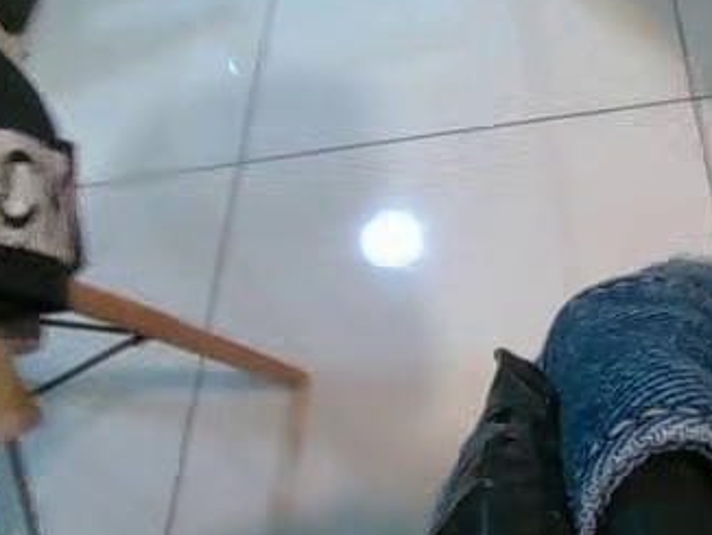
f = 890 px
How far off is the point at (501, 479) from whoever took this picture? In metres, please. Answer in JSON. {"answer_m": 0.072}
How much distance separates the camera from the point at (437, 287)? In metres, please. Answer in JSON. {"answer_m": 0.887}
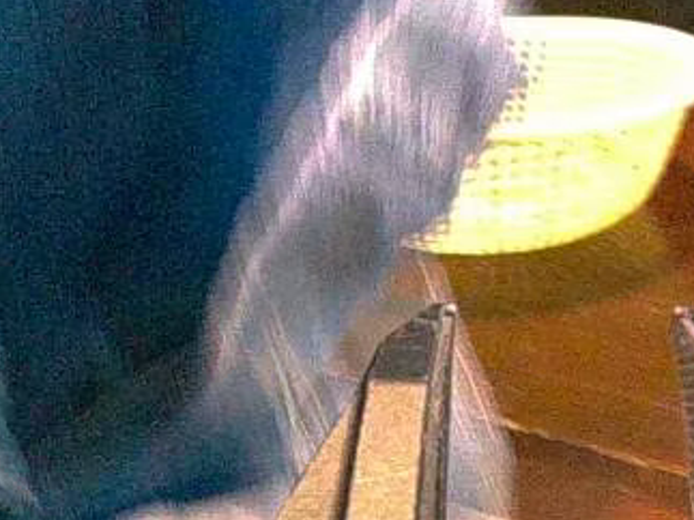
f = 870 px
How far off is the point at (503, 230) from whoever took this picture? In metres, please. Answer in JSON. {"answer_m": 0.440}
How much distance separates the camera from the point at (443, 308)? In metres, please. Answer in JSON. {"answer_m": 0.101}
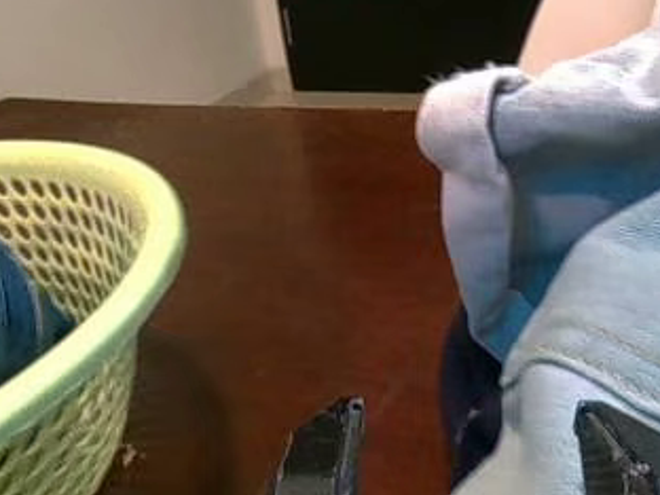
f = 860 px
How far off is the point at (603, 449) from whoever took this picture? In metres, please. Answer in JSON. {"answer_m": 0.097}
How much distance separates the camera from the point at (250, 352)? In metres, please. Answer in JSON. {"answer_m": 0.351}
